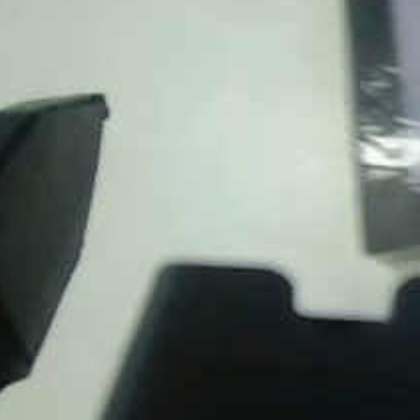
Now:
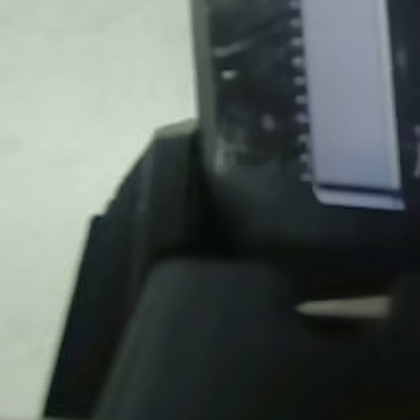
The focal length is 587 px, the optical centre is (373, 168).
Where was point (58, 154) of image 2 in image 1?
[268, 15]
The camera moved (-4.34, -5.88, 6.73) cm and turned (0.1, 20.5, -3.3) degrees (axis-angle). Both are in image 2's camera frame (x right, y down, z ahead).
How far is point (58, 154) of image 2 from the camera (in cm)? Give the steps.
Match in image 1: (268, 15)
Lens distortion: small
Corrected for the turn = (268, 15) rotated by (-0.1, -20.5, 3.3) degrees = (37, -19)
Disparity in y = -19 - 154 = -173 px
Pixels from centre = -19 - 168 = -187 px
Depth = (focal length × move down - pixels from centre × move ahead) / disparity = (587 × (-5.88) - (-187) × 6.73) / (-173) = (-3451.56 - (-1258.51)) / (-173) = -2193.05 / (-173) = 12.7 cm
